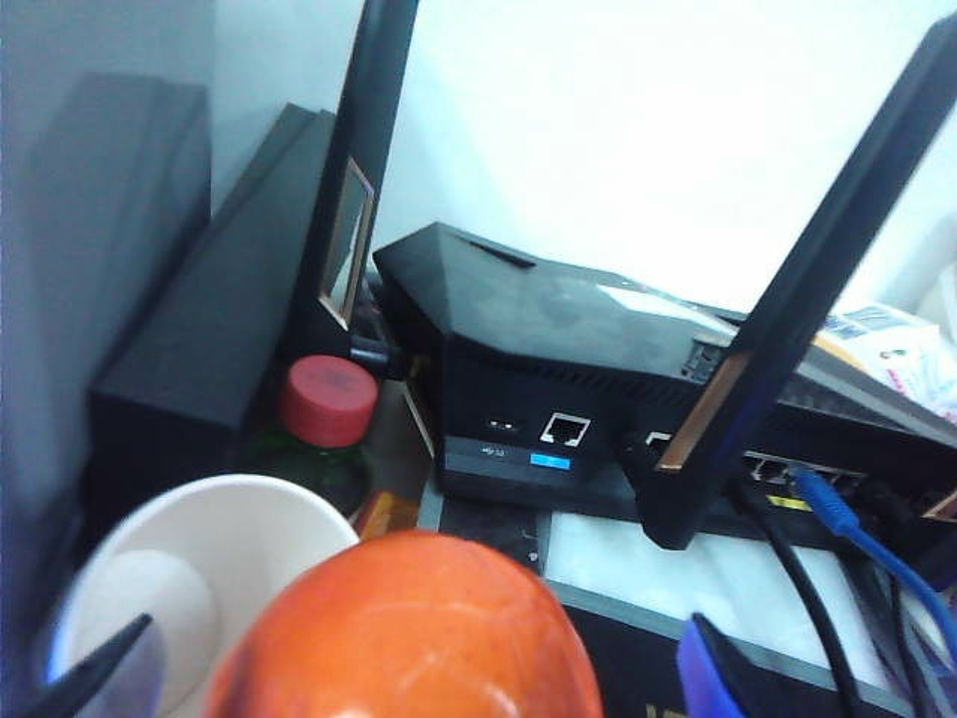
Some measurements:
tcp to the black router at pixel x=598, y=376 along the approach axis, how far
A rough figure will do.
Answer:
Approx. 14cm
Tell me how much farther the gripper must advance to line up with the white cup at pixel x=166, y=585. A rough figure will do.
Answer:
Approx. 5cm
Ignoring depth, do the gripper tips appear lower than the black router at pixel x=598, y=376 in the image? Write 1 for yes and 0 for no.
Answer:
1
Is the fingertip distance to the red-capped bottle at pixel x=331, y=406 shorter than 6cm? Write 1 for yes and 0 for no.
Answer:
0
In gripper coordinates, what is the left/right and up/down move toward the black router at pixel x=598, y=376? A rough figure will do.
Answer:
Right: 5cm, down: 5cm
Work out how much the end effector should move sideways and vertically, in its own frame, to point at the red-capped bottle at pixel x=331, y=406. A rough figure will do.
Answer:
Left: 4cm, down: 4cm
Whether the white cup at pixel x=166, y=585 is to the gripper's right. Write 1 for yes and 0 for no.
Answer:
0
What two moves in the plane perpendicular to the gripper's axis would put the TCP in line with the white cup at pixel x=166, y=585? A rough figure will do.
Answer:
Left: 7cm, down: 5cm
